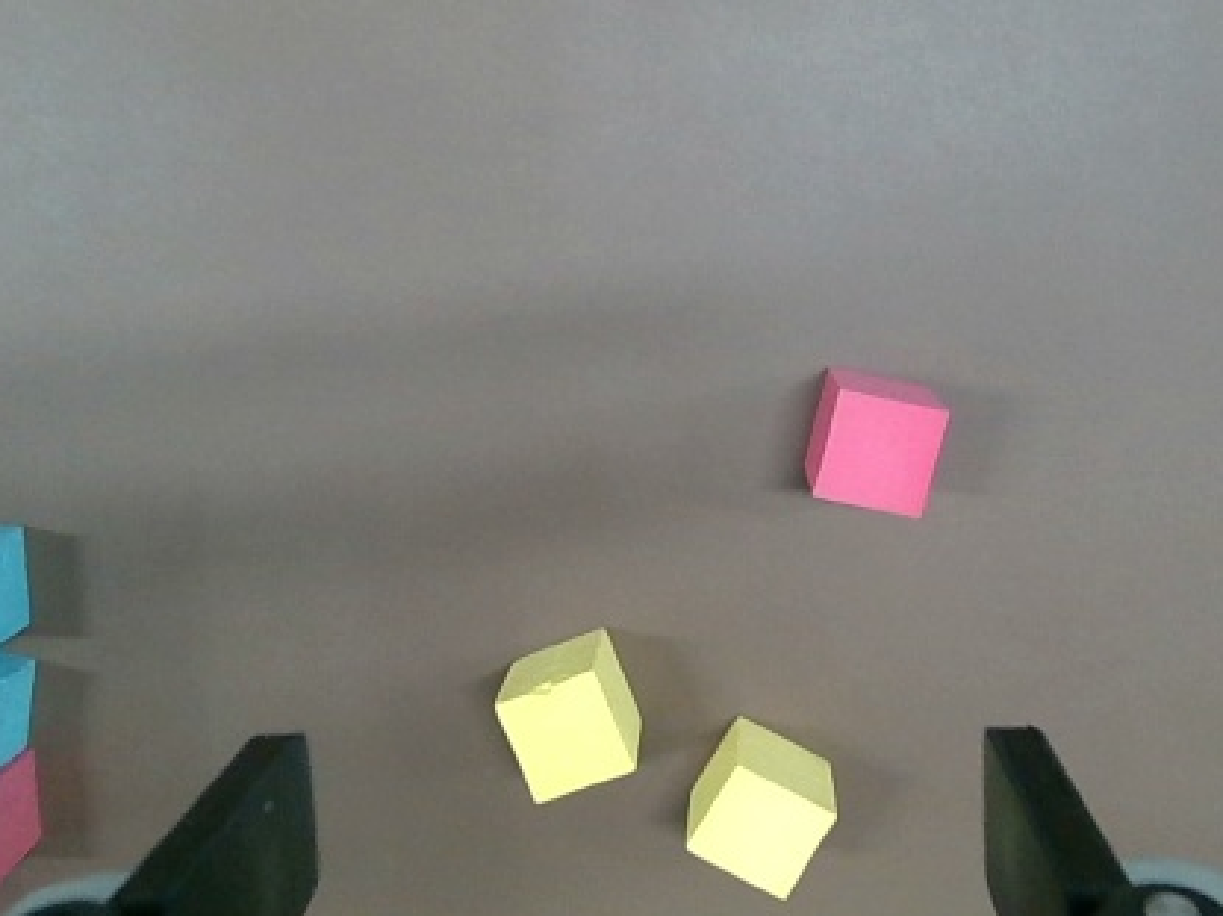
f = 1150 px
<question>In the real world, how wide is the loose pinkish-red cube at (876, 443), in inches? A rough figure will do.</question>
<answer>Approximately 3in</answer>
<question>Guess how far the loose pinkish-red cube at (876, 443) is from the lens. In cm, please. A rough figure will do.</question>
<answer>Approximately 59cm</answer>
